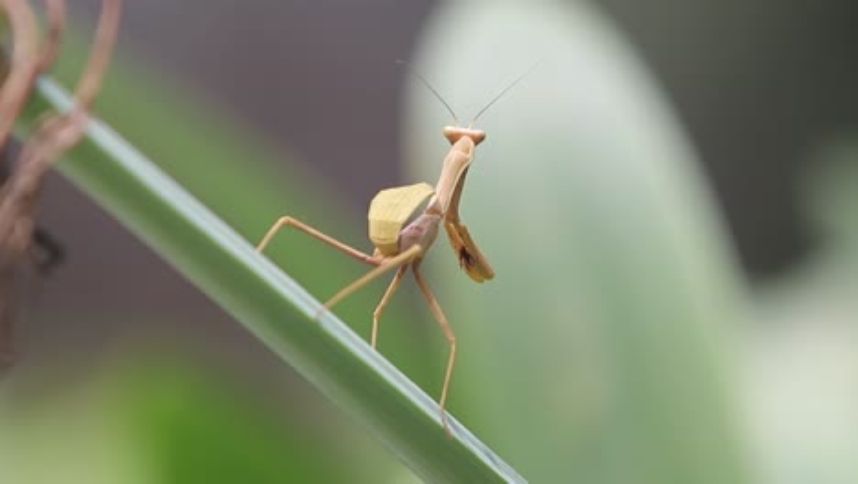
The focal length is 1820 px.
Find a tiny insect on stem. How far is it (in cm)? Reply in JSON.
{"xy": [415, 233], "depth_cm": 15.9}
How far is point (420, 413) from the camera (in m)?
0.13
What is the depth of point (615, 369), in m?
0.21
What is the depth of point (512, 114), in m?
0.24
